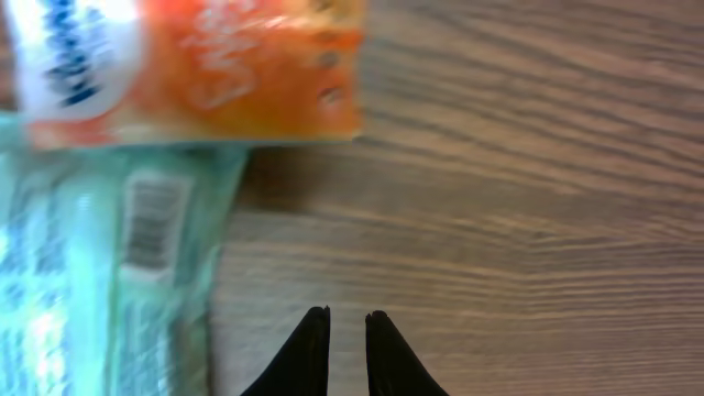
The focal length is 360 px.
What's the front-to-back distance from the teal packet at <99, 274> to the spot at <384, 221>, relative to the camera? -> ~2.8 centimeters
what is the distance from camera to the spot at <495, 23> minus the distance to the spot at <374, 329> -> ~4.2 centimeters
How far away does the barcode at <149, 220> sit from the point where this was shot? -> ~10.3 centimeters
How big is the depth gap between the spot at <628, 339> and the spot at <411, 111>? -> ~5.4 centimeters
